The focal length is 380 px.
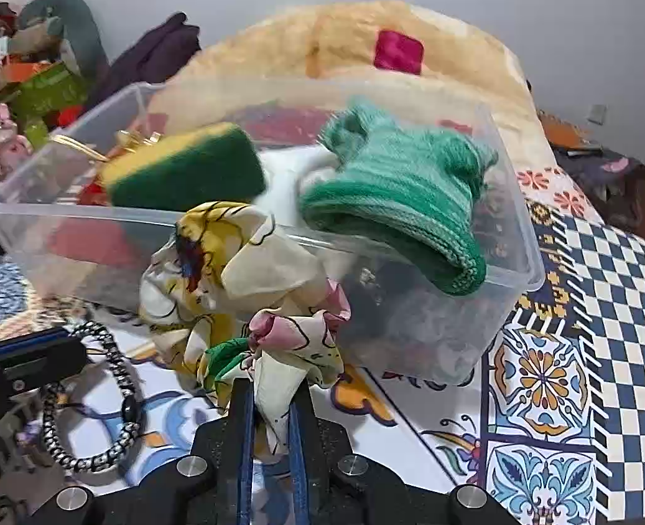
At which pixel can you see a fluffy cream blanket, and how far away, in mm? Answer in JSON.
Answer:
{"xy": [338, 35], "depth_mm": 606}

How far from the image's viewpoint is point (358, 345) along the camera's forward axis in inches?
6.11

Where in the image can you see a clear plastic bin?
[519, 235]

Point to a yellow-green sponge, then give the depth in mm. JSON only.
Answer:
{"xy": [189, 169], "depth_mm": 147}

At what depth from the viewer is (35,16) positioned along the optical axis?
1.135 m

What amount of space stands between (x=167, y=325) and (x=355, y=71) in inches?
23.02

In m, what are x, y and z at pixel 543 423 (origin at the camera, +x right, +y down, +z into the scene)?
(0.106, 0.070, 0.145)

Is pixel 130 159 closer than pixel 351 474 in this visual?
No

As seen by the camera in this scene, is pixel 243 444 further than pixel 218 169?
No

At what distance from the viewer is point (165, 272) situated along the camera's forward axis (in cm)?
11.9

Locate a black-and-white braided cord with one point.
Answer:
[120,374]

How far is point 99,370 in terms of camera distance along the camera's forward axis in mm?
162

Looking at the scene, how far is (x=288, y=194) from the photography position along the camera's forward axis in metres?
0.160

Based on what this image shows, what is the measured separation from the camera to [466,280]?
0.098 m

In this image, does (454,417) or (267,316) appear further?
(454,417)

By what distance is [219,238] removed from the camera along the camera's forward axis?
0.108 m

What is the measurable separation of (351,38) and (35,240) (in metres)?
0.626

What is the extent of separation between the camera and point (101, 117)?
0.222 metres

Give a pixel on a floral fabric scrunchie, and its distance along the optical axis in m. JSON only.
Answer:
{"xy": [226, 272], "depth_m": 0.107}

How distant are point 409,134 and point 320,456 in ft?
0.325

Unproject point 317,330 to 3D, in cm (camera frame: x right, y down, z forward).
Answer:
(-0.1, 1.9, 10.7)

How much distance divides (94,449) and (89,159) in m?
0.183
